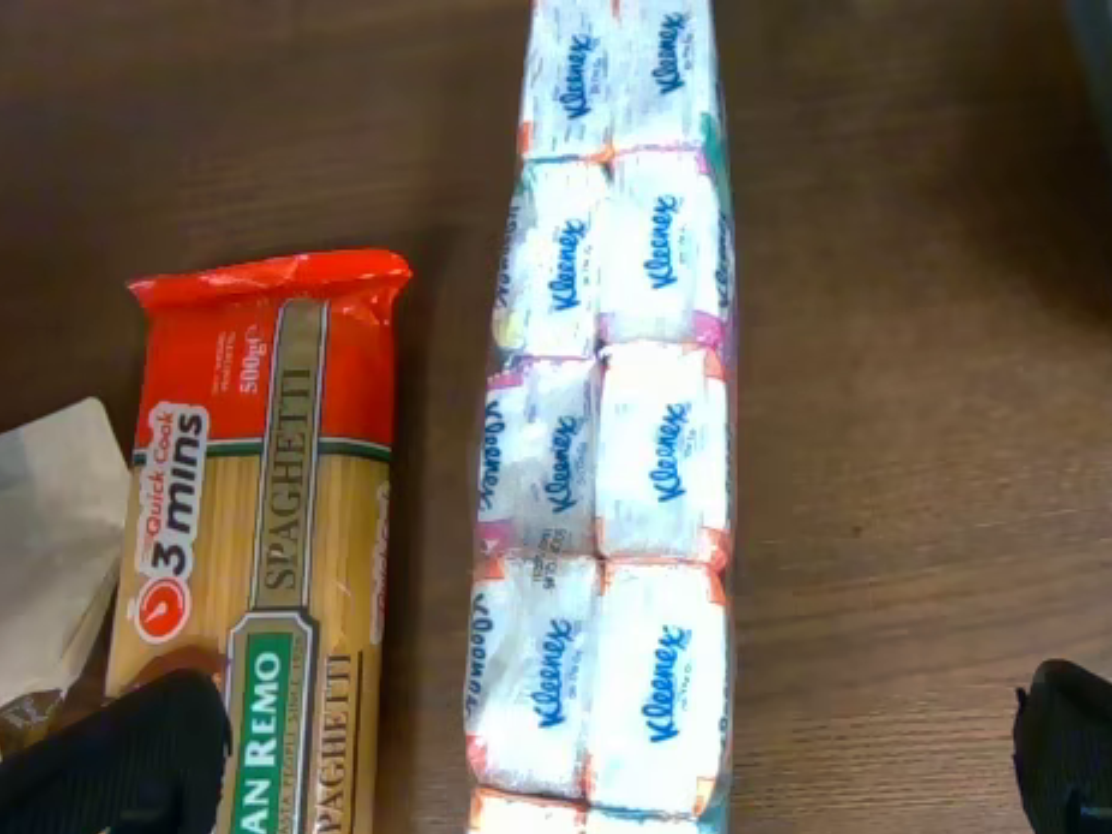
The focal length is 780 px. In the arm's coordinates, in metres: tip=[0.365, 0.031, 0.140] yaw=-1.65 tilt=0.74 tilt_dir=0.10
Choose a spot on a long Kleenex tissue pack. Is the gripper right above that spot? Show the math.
Long Kleenex tissue pack: at (601, 457)
Going straight down, the gripper lands at: (693, 685)
Gap right in the picture ≈ -0.021 m
Gap up in the picture ≈ 0.051 m
Picture right, in the arm's axes = (cos(yaw), sin(yaw)) = (cos(-1.65), sin(-1.65)) = (-0.079, -0.997)
Picture up, in the arm's axes = (-sin(yaw), cos(yaw)) = (0.997, -0.079)
Move = gap right × picture right + gap up × picture up = -0.021 × (-0.079, -0.997) + 0.051 × (0.997, -0.079) = (0.053, 0.017) m
Target = tip + move = (0.365, 0.031) + (0.053, 0.017) = (0.418, 0.048) m
Distance to move = √(0.053² + 0.017²) = 0.056 m
Lined up (within 0.02 m)? 0.056 ≥ 0.02, so no
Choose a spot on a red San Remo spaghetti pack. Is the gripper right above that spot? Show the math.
Red San Remo spaghetti pack: at (265, 553)
Going straight down, the gripper lands at: (693, 685)
Gap right in the picture ≈ -0.130 m
Gap up in the picture ≈ 0.033 m
Picture right, in the arm's axes = (cos(yaw), sin(yaw)) = (cos(-1.65), sin(-1.65)) = (-0.079, -0.997)
Picture up, in the arm's axes = (-sin(yaw), cos(yaw)) = (0.997, -0.079)
Move = gap right × picture right + gap up × picture up = -0.130 × (-0.079, -0.997) + 0.033 × (0.997, -0.079) = (0.043, 0.127) m
Target = tip + move = (0.365, 0.031) + (0.043, 0.127) = (0.408, 0.158) m
Distance to move = √(0.043² + 0.127²) = 0.134 m
Lined up (within 0.02 m)? 0.134 ≥ 0.02, so no
